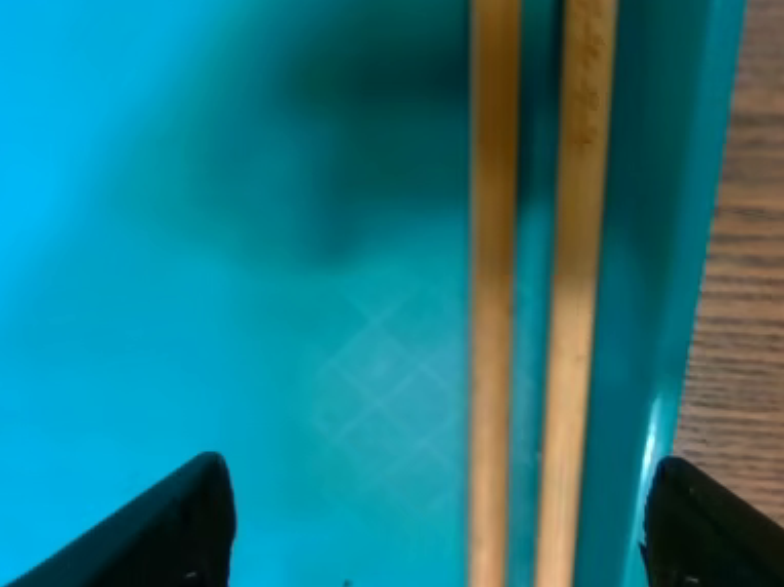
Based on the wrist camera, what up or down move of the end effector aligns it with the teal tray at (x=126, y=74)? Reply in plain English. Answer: In the eye-in-hand camera, the up/down gap between the gripper's aim and the teal tray is 50 mm up.
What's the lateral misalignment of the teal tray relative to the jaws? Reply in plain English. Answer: Taken left-right from the claw, the teal tray is located 55 mm to the left.
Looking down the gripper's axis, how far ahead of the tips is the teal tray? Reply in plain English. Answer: In the gripper's forward direction, the gap from the tips to the teal tray measures 47 mm.
